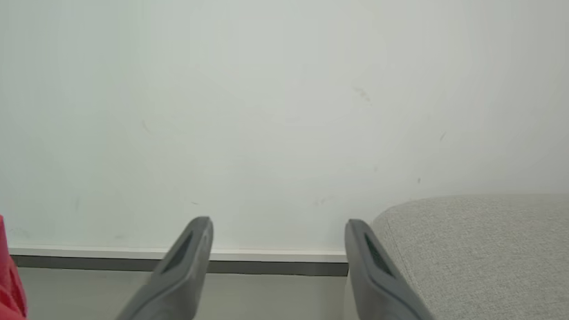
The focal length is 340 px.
How far is the seat at (567,289) from where the picture was taken (metres)? -> 0.263
How far is the point at (40,203) from where the picture was taken (metres)? -> 0.779
How far is the point at (179,309) from where the picture was taken (metres)? -> 0.079
How far is the point at (19,193) from where the picture was taken (metres)? -> 0.772
How far is the point at (226,231) from where the picture was taken (metres)? -> 0.777
How far is the point at (133,50) from where the picture was taken (metres)? -> 0.643
